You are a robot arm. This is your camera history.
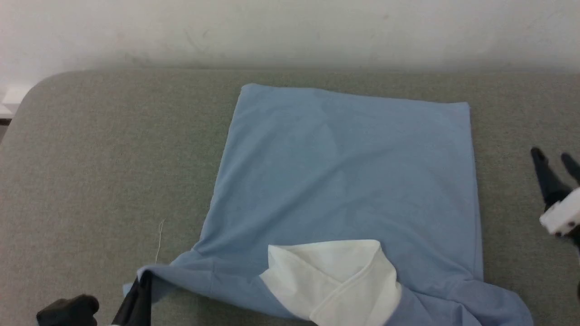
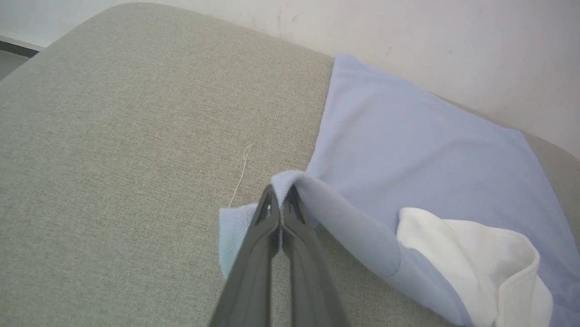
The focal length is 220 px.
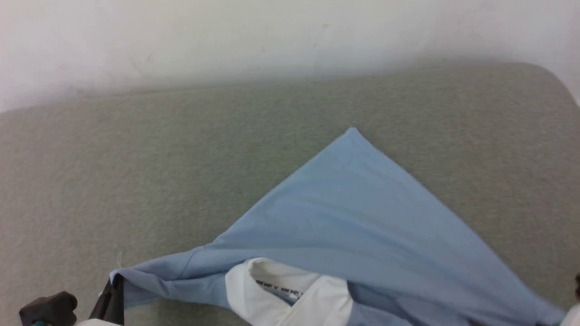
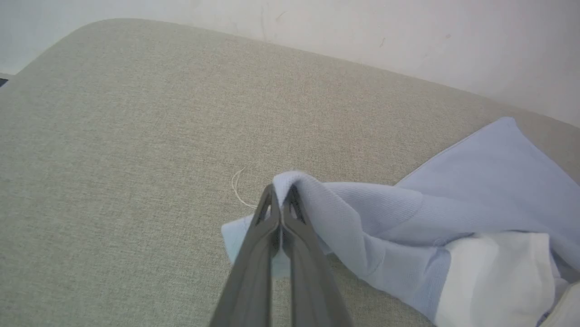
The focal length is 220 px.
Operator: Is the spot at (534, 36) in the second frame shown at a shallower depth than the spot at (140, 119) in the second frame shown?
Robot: No
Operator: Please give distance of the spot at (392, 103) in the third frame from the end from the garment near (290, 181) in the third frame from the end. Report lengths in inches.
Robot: 12 inches
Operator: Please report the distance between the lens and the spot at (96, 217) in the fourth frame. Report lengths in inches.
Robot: 7 inches
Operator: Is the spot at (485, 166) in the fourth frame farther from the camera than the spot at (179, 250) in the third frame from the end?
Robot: Yes
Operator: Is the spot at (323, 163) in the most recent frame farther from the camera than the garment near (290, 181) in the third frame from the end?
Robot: Yes
